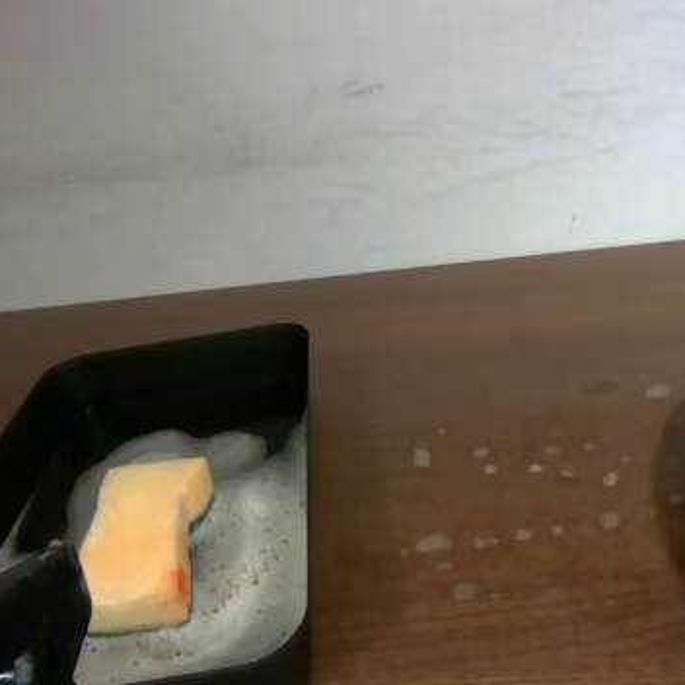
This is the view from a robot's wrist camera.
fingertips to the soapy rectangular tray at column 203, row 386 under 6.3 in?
No
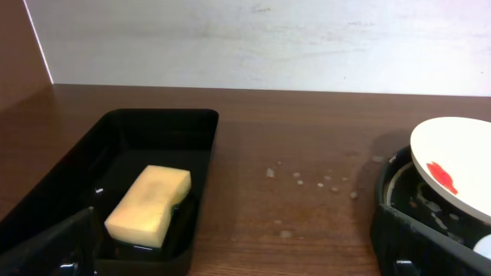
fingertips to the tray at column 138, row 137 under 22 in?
Yes
